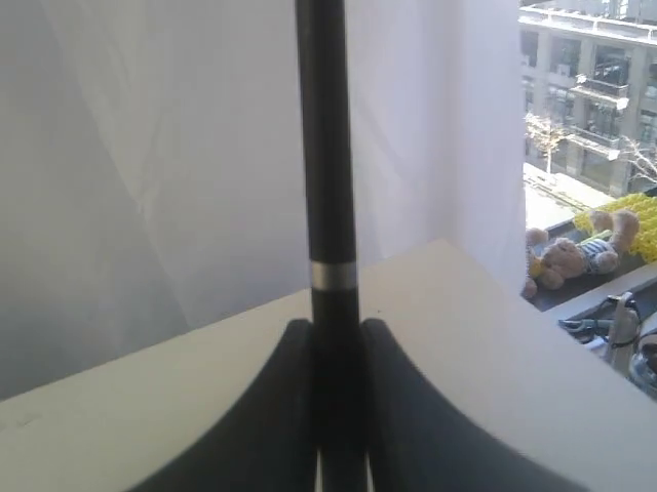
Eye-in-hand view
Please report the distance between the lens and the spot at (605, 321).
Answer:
47.6 inches
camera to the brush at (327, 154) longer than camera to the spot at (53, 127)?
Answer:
no
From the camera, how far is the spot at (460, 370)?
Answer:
15.9 inches
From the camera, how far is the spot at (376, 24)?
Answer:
19.0 inches
